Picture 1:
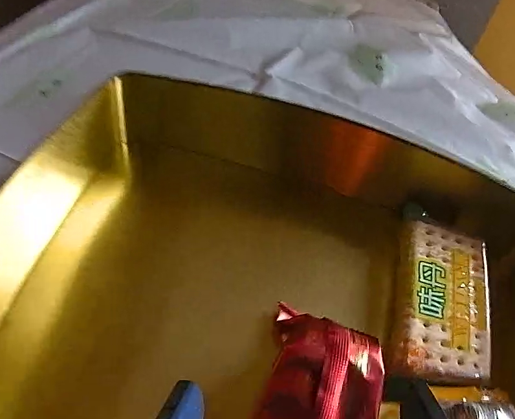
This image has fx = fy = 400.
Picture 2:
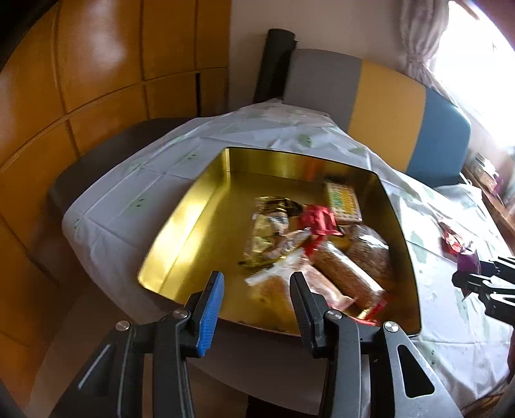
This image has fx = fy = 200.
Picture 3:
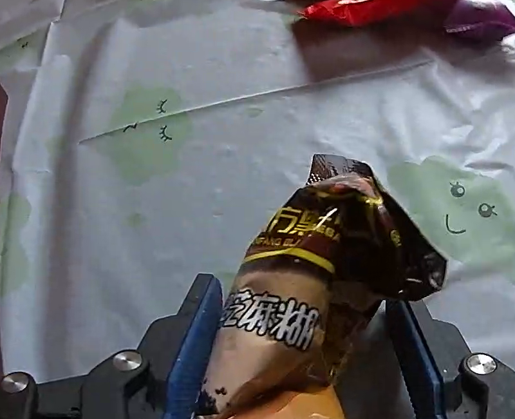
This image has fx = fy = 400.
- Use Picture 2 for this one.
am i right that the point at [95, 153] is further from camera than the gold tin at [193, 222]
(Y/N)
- Y.
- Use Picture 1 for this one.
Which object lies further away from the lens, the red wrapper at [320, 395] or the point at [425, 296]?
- Comparing how far the red wrapper at [320, 395] and the point at [425, 296] are from the camera, the farther is the point at [425, 296].
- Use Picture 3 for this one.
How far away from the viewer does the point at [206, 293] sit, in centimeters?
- The range from the camera to the point at [206, 293] is 10.6 cm.
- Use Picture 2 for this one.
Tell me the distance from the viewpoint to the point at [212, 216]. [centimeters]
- The camera is separated from the point at [212, 216] by 27.9 cm.
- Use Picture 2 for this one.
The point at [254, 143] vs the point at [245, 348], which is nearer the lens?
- For the point at [254, 143] versus the point at [245, 348], closer to the camera is the point at [245, 348].
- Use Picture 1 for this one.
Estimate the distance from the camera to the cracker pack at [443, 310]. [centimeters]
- The estimated depth of the cracker pack at [443, 310] from the camera is 17.3 cm.
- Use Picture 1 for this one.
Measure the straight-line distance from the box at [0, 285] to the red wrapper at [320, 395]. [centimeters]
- The distance separating the box at [0, 285] and the red wrapper at [320, 395] is roughly 15.1 cm.
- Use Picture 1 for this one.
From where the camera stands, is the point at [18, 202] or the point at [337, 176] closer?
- Depth-wise, of the point at [18, 202] and the point at [337, 176], the nearer is the point at [18, 202].
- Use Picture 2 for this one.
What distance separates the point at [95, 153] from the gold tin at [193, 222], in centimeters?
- The distance from the point at [95, 153] to the gold tin at [193, 222] is 55.3 cm.
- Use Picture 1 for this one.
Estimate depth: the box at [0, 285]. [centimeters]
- The box at [0, 285] lies at roughly 15.6 cm from the camera.
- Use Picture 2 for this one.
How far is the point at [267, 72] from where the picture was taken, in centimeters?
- The distance from the camera to the point at [267, 72] is 89.2 cm.
